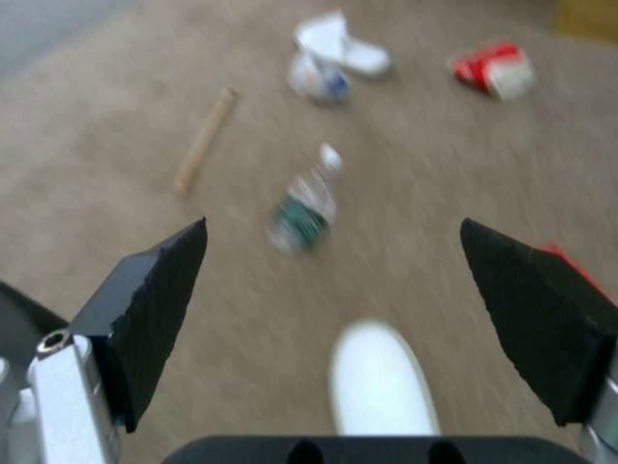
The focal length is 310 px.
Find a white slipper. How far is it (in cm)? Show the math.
Location: (380, 397)
Edge pixels: (329, 378), (424, 378)
Size in the image = 424 - 329 = 95 px
Actual size: about 10.9 cm
Depth = focal length * actual size / size in the image = 310 * 10.9 / 95 = 35.6 cm
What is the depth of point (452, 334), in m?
0.40
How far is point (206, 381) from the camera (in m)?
0.40
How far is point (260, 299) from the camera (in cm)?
45.1
